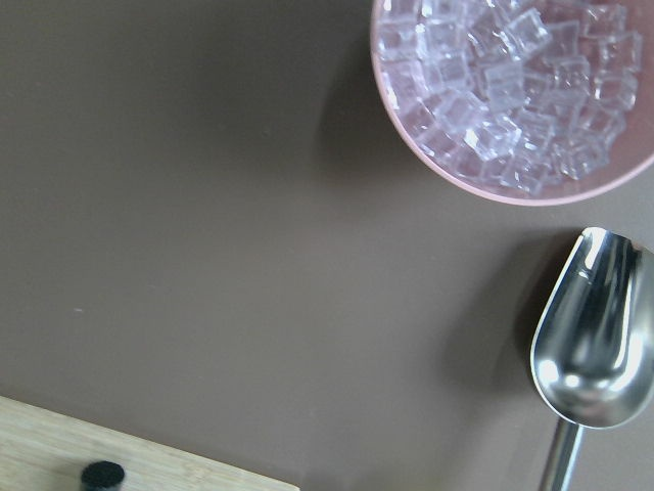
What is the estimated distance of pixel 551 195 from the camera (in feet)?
0.922

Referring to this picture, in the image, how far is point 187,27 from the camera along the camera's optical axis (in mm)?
358

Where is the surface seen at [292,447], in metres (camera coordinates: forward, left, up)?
(0.392, 0.029, -0.169)

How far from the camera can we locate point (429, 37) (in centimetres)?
28.7

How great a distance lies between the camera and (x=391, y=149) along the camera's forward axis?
0.368 metres

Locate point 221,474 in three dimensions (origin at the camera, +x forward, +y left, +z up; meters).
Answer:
(0.386, 0.087, -0.188)

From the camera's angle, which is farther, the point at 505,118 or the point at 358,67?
the point at 358,67

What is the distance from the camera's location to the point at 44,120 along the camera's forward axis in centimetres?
36.4

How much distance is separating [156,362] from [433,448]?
9.41 inches

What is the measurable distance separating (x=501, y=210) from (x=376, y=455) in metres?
0.226

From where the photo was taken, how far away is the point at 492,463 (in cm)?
39.6

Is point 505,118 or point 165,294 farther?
point 165,294

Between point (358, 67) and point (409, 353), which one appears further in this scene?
point (409, 353)

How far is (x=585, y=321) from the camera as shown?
0.368 meters

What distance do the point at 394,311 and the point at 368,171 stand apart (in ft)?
0.375

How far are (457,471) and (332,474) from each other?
0.343 ft

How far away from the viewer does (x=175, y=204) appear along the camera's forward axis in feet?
1.218

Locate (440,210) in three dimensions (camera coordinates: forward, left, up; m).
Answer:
(0.374, -0.089, 0.027)

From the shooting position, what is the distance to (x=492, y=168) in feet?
0.989

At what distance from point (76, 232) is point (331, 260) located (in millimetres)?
203
